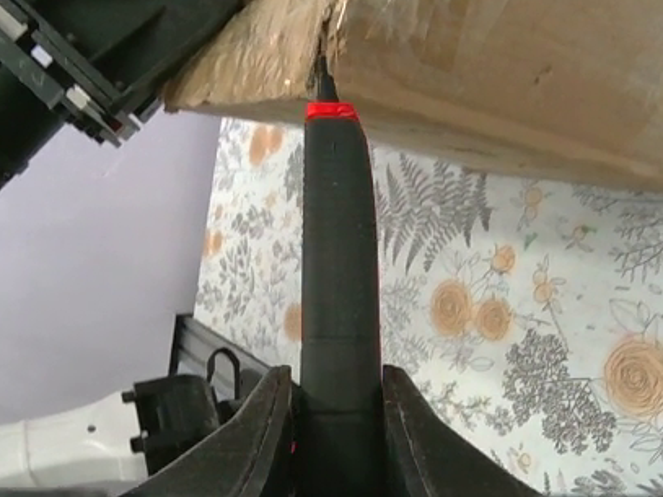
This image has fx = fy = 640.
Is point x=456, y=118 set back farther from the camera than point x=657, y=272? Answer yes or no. No
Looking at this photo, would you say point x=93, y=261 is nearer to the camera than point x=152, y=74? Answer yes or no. No
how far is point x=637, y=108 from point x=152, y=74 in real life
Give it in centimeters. 21.8
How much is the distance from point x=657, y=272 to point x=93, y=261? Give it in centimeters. 66.7
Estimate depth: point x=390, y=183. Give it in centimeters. 52.1
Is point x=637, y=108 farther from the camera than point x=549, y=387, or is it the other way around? point x=549, y=387
